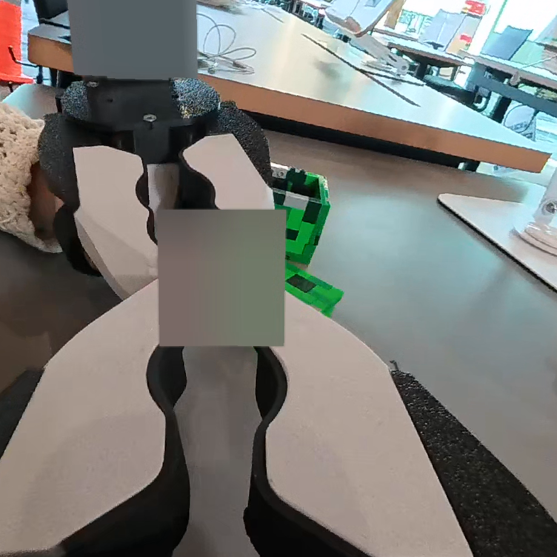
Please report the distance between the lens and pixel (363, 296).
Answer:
0.360 m.
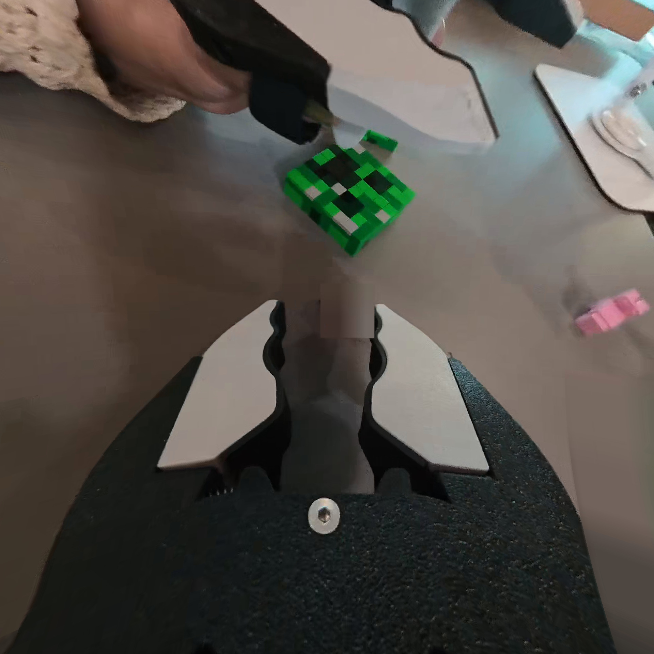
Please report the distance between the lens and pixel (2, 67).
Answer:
0.148 m.
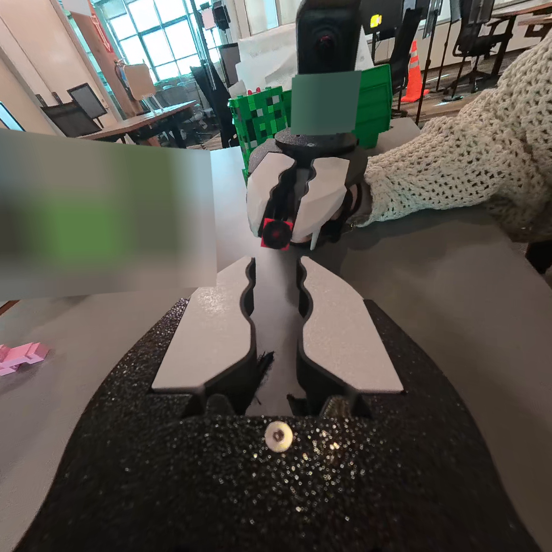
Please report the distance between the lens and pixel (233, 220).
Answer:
0.371 m.
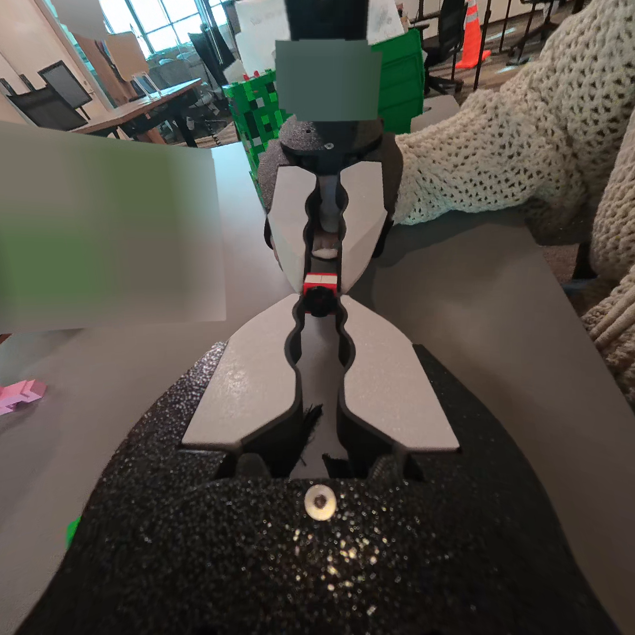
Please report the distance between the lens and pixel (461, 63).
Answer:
3.089 m.
